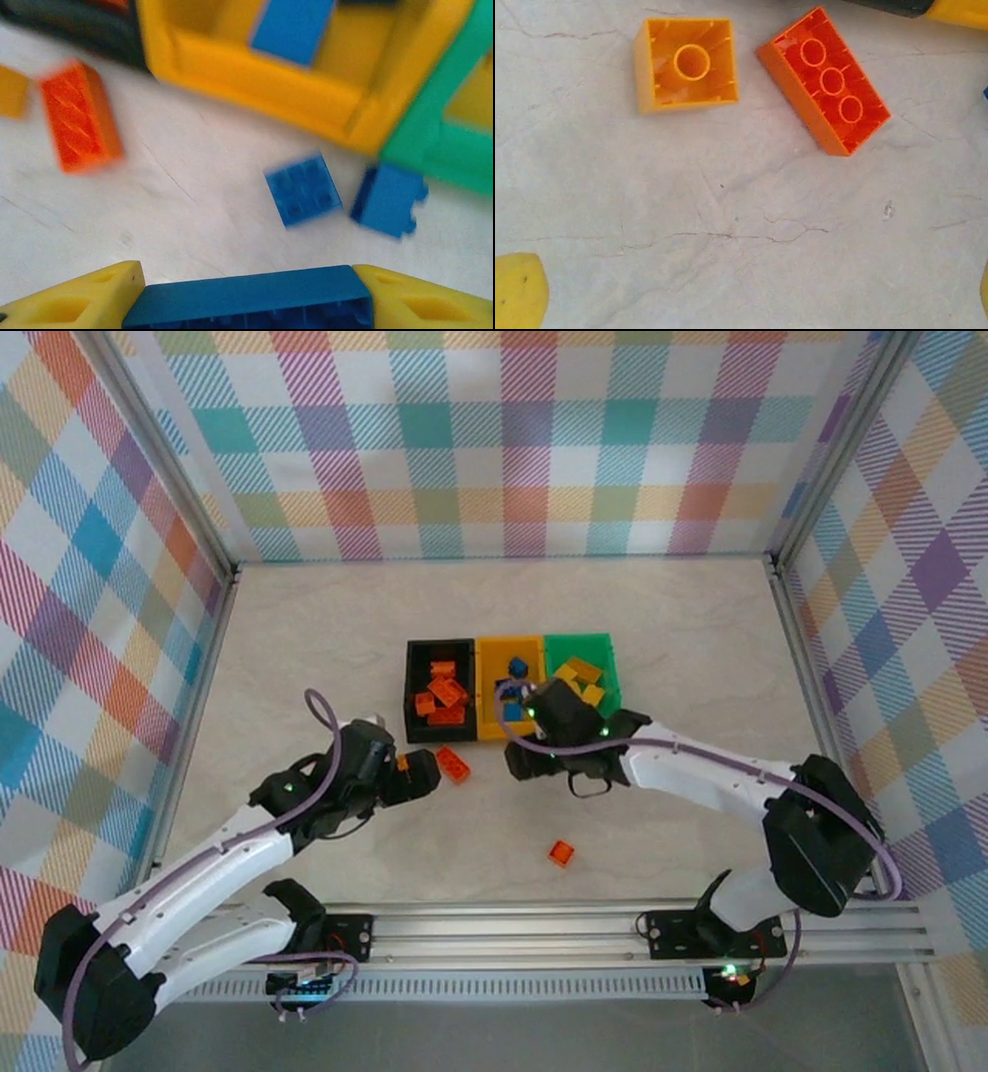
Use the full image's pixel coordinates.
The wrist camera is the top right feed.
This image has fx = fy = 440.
To line up with the orange-red lego at pixel 825,96, the gripper must shift right.
From the end effector fingertips to the small orange square lego at pixel 685,65 it is 9cm.
